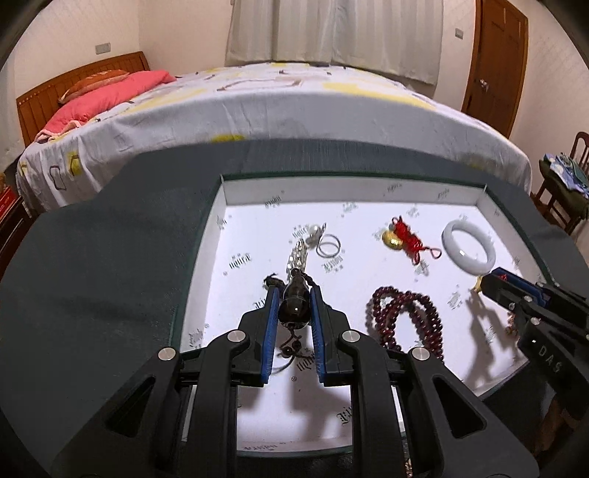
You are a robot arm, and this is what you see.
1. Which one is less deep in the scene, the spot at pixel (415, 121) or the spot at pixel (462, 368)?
the spot at pixel (462, 368)
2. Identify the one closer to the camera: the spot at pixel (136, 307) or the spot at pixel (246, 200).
the spot at pixel (136, 307)
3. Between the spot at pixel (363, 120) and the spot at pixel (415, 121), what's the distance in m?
0.112m
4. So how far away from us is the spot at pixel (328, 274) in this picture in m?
0.165m
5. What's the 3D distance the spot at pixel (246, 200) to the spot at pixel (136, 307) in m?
0.142m
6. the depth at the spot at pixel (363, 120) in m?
0.377m
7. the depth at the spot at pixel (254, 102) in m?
0.378m
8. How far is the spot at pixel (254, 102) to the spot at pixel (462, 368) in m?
0.487m
